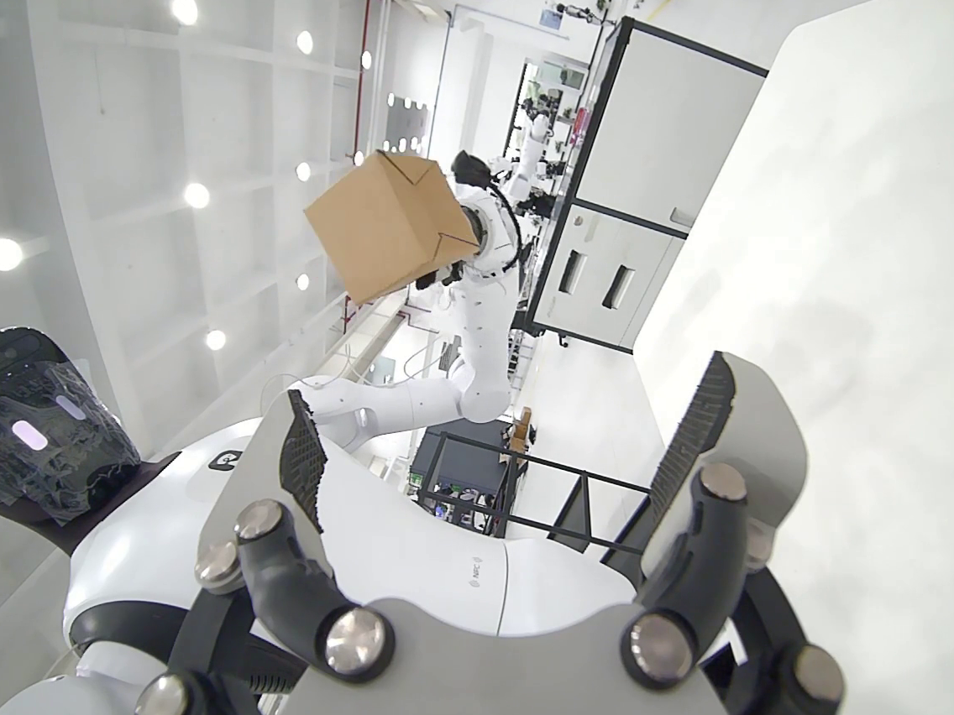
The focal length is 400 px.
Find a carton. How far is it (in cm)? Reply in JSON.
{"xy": [383, 228], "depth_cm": 26.6}
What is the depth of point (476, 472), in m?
4.035
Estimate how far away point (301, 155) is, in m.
4.933
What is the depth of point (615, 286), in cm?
110.8
